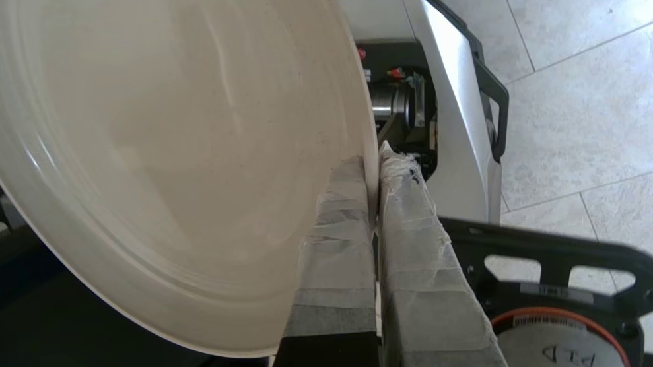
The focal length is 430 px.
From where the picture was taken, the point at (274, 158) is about 185mm away.
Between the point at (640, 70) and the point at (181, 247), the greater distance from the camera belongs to the point at (640, 70).
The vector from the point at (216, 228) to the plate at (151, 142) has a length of 53mm.
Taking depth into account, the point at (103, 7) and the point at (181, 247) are 115mm apart.
